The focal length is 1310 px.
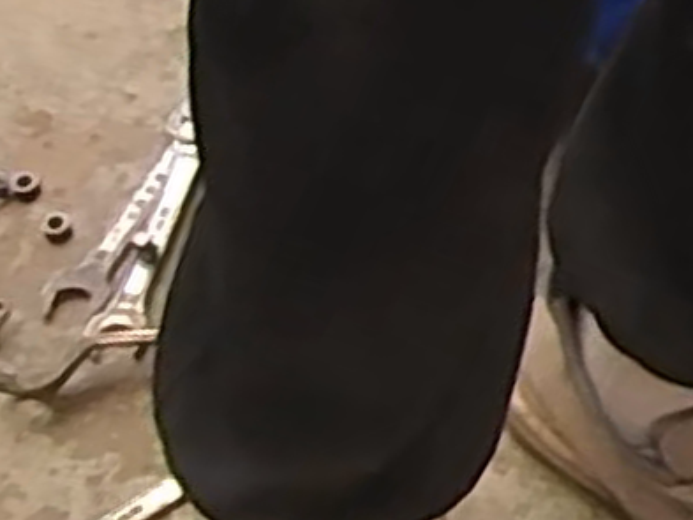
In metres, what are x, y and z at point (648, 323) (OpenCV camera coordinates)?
(0.136, 0.029, 0.588)

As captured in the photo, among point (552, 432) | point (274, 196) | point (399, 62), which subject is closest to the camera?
point (399, 62)

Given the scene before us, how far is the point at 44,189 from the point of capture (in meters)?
0.908

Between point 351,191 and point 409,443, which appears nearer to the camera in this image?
point 351,191

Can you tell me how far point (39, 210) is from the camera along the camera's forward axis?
0.897 m

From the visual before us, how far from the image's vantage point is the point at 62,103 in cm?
96.7

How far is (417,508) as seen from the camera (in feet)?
1.771

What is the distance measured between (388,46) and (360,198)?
0.206 ft

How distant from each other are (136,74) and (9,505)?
0.361 metres

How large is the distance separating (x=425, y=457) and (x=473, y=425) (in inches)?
1.09

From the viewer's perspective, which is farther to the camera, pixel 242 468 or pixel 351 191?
pixel 242 468

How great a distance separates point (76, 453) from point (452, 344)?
35.6cm

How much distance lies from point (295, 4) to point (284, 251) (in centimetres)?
10.1

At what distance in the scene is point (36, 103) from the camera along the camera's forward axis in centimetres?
96.3

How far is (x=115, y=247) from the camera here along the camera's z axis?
864mm

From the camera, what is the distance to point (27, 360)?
0.822 m

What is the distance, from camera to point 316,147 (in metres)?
0.423

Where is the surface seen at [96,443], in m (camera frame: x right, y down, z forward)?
(-0.150, 0.110, 0.780)

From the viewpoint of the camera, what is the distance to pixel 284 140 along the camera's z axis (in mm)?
426

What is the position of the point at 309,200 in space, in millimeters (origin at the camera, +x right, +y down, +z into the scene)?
(-12, -20, 437)

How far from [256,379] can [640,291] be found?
0.593ft

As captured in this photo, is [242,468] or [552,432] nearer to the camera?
[242,468]

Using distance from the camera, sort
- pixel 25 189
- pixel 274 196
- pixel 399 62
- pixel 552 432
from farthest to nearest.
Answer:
pixel 25 189 → pixel 552 432 → pixel 274 196 → pixel 399 62
